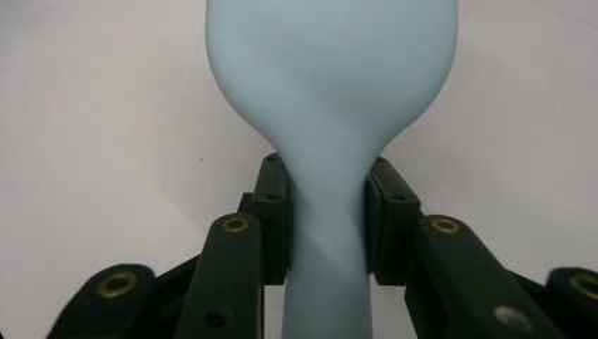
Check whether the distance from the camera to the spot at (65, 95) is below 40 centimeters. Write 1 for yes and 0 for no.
1
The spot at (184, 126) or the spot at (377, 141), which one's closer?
the spot at (377, 141)
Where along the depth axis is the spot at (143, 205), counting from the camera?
17.0 centimeters
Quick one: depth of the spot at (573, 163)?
15.6 centimeters
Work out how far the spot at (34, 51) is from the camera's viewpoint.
22.1 centimeters
